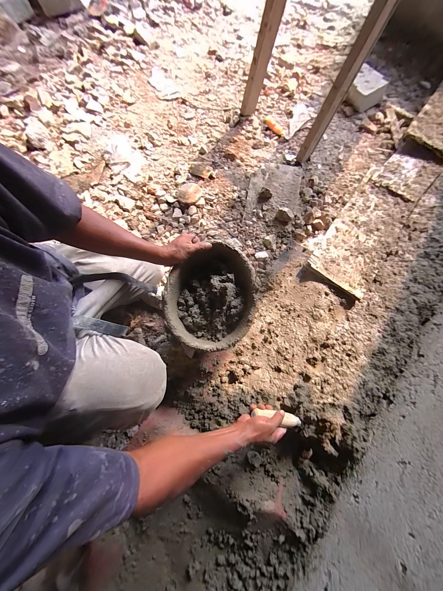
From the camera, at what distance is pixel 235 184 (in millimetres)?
792

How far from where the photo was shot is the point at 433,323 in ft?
2.022

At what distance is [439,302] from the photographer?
649 mm

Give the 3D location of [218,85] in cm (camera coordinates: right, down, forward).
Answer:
(-1.4, -99.3, 92.3)

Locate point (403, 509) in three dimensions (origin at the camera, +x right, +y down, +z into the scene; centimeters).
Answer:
(37.2, 43.7, 39.9)

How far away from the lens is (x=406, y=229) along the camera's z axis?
71.4 centimetres

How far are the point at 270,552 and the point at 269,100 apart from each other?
164.5cm

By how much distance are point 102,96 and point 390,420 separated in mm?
1609

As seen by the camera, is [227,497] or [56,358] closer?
[56,358]

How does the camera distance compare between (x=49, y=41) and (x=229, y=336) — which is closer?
(x=229, y=336)

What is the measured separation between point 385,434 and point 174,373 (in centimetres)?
62.8

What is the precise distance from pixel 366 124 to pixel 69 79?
52.33 inches

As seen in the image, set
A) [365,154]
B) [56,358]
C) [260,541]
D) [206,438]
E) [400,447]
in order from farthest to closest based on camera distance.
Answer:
[365,154]
[260,541]
[400,447]
[206,438]
[56,358]

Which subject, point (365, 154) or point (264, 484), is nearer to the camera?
point (264, 484)

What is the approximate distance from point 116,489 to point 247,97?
4.158 ft

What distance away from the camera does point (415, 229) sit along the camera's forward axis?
70.4 centimetres

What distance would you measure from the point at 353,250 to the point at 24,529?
911 mm

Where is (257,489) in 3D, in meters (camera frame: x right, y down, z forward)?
(0.100, 0.540, 0.544)

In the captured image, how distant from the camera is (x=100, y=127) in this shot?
841mm

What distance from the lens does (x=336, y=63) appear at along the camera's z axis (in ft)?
3.105

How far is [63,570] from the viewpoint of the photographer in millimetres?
542

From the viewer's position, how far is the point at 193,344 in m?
0.523

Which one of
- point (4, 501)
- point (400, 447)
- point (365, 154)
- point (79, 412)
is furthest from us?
point (365, 154)
